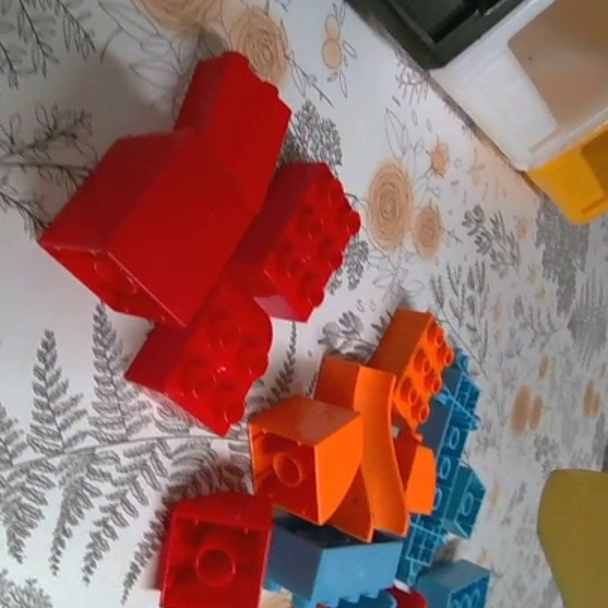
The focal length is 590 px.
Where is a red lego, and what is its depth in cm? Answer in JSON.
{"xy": [218, 533], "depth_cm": 18.9}
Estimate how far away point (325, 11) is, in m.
0.22
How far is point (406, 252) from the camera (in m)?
0.29
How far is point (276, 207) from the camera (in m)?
0.20
